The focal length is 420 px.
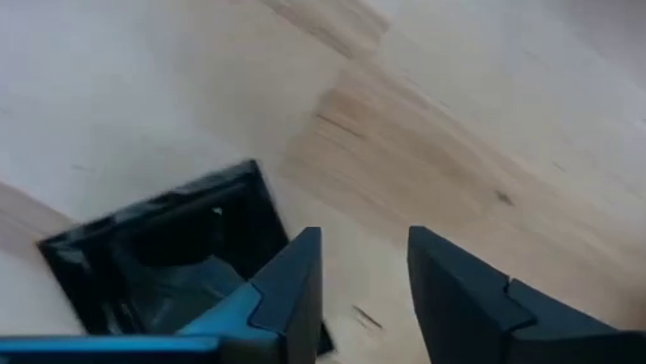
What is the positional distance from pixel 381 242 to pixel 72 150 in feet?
0.318

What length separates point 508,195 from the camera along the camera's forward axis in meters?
0.133

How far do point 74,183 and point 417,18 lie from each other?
0.370 feet

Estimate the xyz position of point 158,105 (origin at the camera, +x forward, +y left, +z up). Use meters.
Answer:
(0.123, 0.048, 0.022)

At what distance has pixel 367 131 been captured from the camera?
0.127 m

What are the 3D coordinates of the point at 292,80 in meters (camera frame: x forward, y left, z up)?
(0.123, 0.009, 0.030)

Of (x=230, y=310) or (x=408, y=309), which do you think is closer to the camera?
(x=230, y=310)

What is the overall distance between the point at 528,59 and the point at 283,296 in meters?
0.107

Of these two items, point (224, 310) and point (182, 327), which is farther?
point (182, 327)

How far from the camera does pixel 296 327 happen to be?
6.6 cm

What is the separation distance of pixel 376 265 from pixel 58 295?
0.327 feet

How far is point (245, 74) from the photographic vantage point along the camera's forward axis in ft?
0.401

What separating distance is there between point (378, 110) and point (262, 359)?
94mm

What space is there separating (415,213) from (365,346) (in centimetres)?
4.8

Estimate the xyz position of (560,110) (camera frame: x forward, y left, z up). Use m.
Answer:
(0.129, -0.076, 0.023)

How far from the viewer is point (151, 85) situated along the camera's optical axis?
0.398 feet

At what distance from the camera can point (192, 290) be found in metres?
0.124

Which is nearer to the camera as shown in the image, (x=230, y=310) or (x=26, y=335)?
(x=230, y=310)

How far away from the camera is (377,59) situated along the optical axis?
124 mm

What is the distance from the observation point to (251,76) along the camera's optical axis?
0.402 ft

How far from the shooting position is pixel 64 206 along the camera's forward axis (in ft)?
0.414
